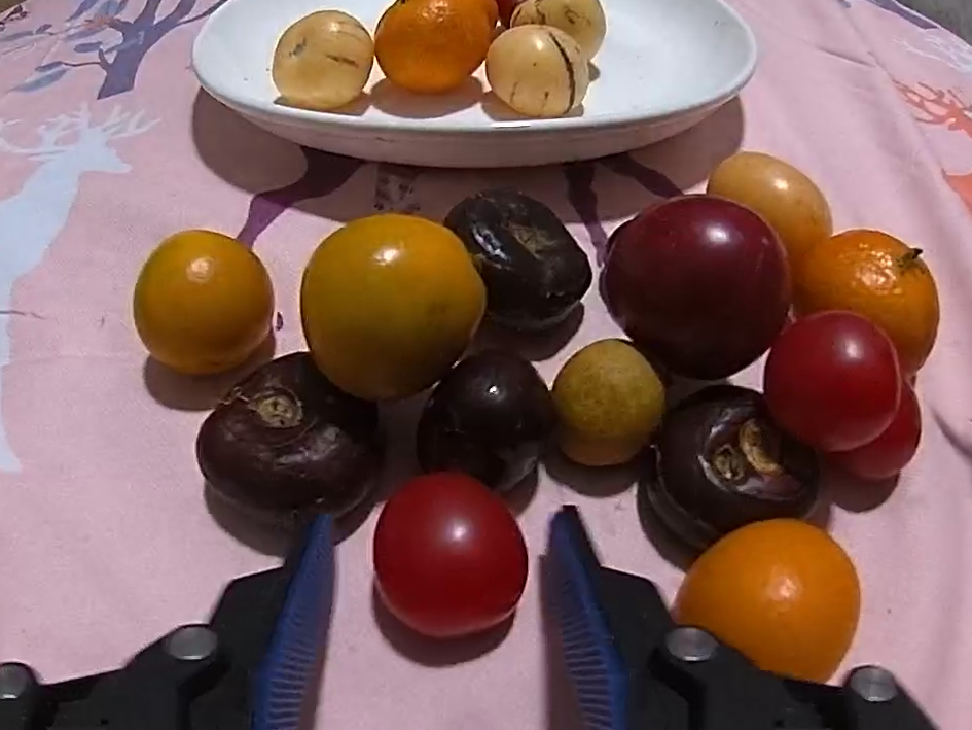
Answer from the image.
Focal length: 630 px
the small red tomato at (451, 553) real width (inches): 1.1
the white plate at (685, 31) observed depth (inches): 10.7
lens-to-small red tomato at (451, 553) distance (inches): 4.2
d(the white plate at (685, 31), the small red tomato at (451, 553)) (inches): 11.4
